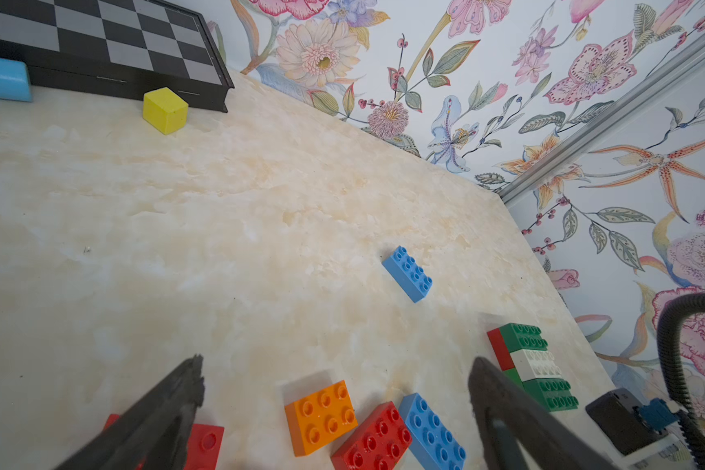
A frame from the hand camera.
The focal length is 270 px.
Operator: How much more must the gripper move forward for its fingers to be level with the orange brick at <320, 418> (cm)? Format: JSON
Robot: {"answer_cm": 5.7}
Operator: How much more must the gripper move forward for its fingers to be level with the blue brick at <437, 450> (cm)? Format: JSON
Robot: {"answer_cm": 6.3}
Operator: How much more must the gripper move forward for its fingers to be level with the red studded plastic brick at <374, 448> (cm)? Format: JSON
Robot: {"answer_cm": 5.0}
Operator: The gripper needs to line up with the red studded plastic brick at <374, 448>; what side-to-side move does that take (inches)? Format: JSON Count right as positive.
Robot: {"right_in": 1.1}
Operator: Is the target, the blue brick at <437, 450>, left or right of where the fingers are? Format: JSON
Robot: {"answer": "right"}
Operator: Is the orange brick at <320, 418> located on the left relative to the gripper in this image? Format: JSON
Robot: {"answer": true}
